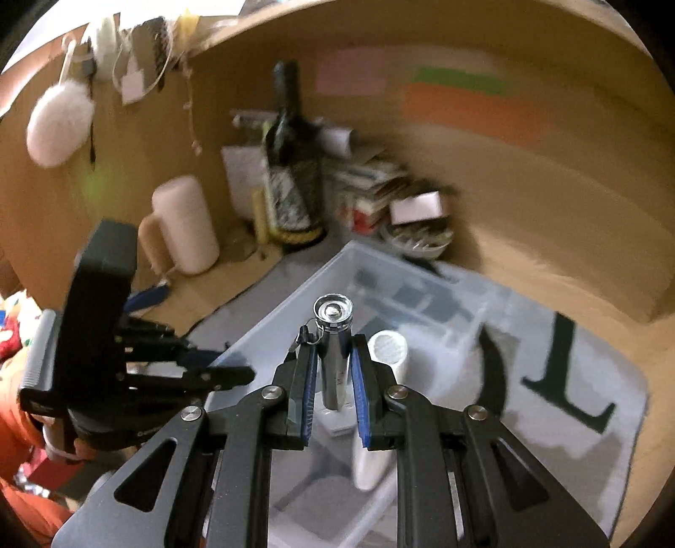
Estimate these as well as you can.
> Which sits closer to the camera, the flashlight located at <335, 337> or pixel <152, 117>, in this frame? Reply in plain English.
The flashlight located at <335, 337>, by the look of it.
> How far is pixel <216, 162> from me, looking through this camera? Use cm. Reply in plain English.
I'd say 39.2 cm.
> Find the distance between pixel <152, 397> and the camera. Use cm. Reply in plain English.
Depth: 11.7 cm.
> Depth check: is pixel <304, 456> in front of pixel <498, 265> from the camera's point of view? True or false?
True
